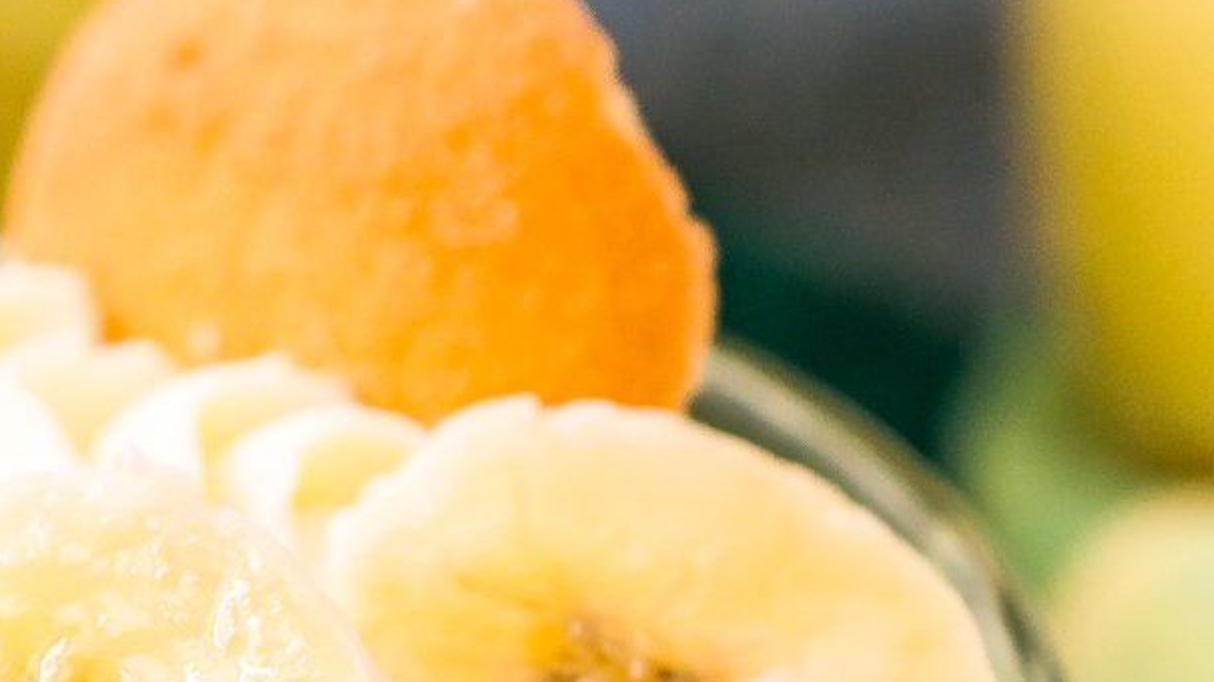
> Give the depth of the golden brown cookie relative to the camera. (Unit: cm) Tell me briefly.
Close to 29.2 cm.
